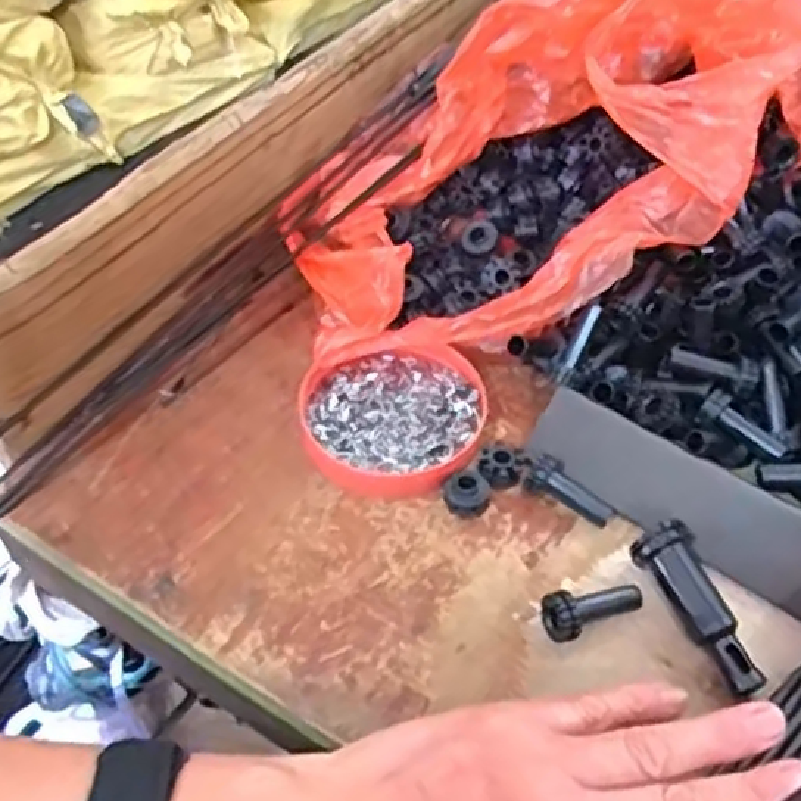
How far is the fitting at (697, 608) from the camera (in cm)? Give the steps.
Opposite edges: (648, 530), (764, 686)
Real size ≈ 7.4 cm
Size in pixels = √((764 - 648)² + (686 - 530)²) = 194 px
Focal length ≈ 920 px
Distance from the camera = focal length · real size / size in pixels = 920 · 7.4 / 194 = 35.1 cm
